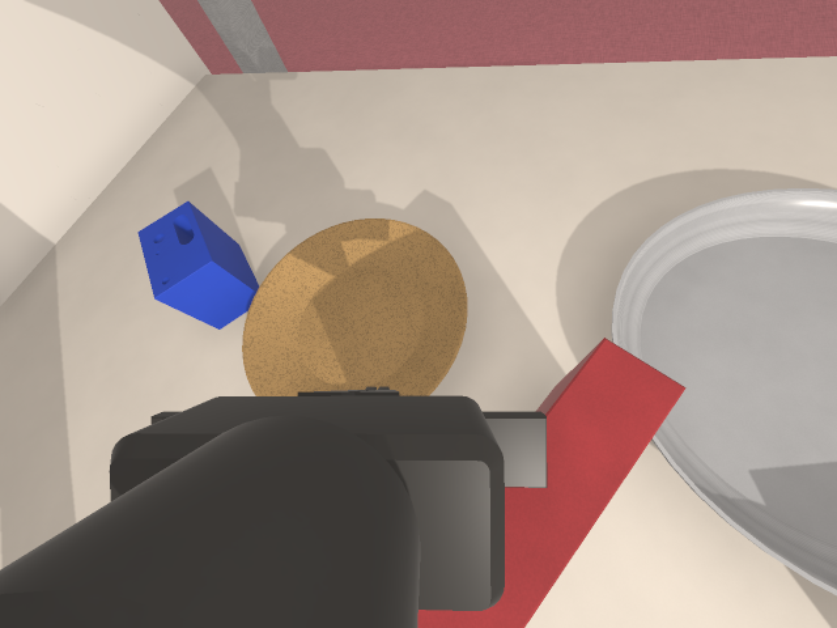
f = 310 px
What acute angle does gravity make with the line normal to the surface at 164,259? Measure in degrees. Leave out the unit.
1
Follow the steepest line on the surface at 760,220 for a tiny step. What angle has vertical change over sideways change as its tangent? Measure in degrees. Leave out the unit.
35
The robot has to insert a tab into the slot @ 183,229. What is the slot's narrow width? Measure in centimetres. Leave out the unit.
1.4
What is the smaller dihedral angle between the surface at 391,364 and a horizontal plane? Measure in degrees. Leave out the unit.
1
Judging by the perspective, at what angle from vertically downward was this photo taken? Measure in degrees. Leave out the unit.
27
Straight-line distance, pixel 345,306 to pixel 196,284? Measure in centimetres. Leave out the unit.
11.9
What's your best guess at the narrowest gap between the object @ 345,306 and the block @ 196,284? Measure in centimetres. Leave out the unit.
1.1
